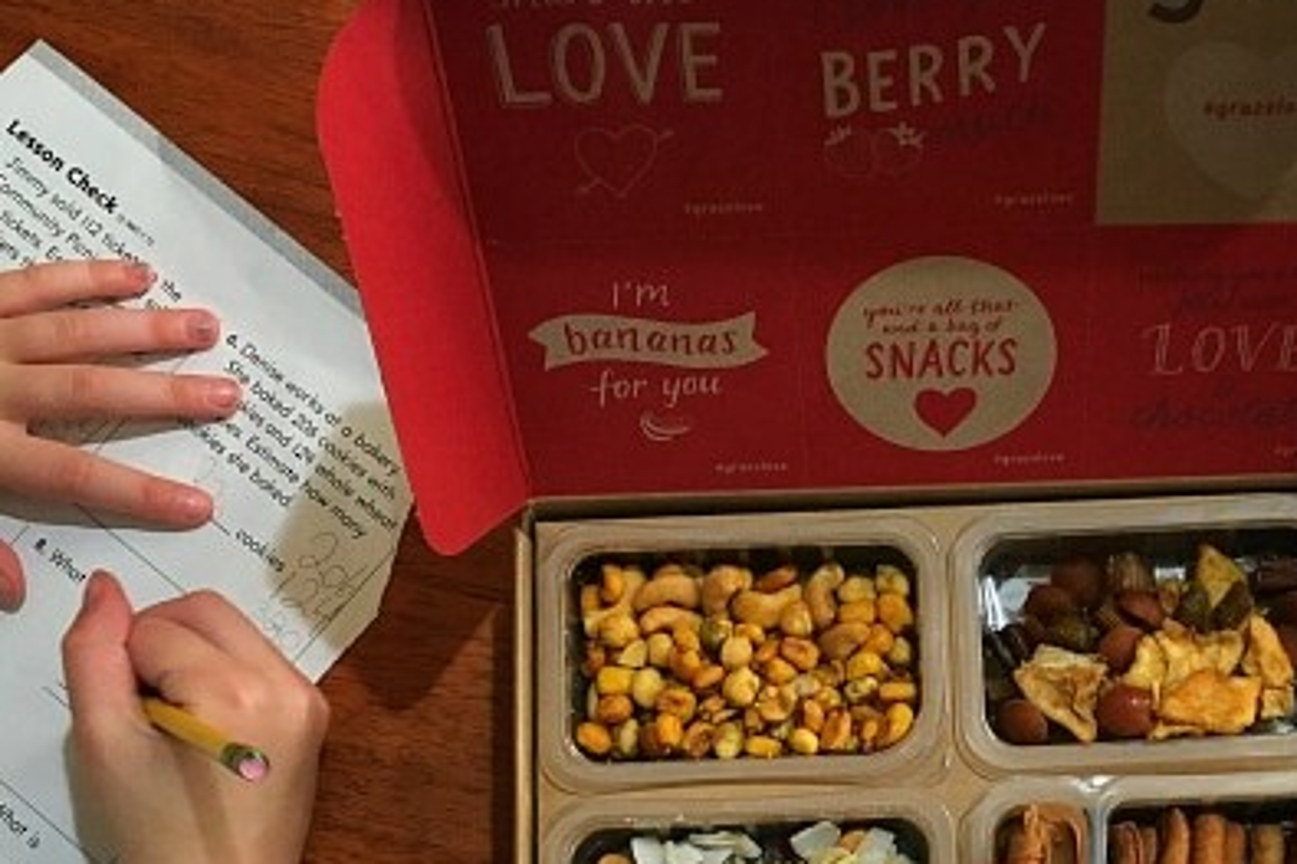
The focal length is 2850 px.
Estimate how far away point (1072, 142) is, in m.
0.524
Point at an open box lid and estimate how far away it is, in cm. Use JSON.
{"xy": [930, 188], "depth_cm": 53.3}
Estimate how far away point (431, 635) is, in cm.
59.8
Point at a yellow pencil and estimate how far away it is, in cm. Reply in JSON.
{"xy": [208, 740], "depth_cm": 54.5}
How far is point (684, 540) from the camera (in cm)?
59.6
